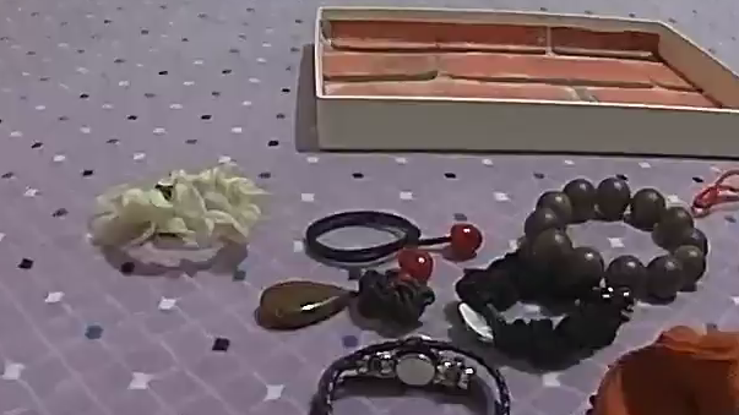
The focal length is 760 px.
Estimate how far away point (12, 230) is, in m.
0.381
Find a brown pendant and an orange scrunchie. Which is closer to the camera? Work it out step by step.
Brown pendant: at (293, 304), depth ≈ 31.5 cm
Orange scrunchie: at (682, 387), depth ≈ 18.0 cm
Comparison: 18.0 < 31.5
Closer to the camera: orange scrunchie
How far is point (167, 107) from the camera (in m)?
0.546
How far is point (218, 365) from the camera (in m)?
0.293
